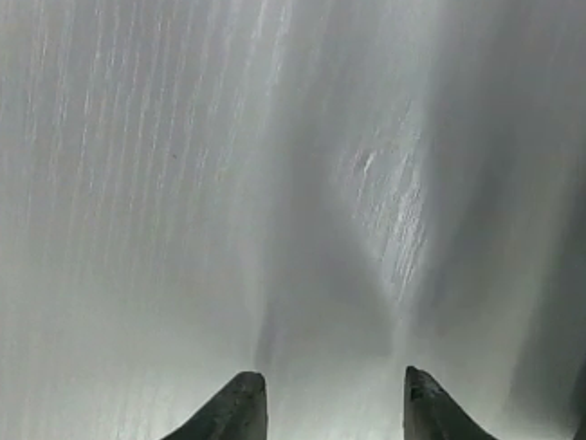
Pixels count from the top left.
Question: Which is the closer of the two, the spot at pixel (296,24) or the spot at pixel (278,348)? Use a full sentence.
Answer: Of the spot at pixel (296,24) and the spot at pixel (278,348), nearest the camera position is the spot at pixel (296,24).

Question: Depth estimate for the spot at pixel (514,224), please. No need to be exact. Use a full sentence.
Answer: Along the camera's viewing axis, the spot at pixel (514,224) is 145 millimeters out.

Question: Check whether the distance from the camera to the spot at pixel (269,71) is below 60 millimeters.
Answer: no

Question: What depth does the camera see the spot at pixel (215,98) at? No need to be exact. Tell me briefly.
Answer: The depth of the spot at pixel (215,98) is 130 millimeters.

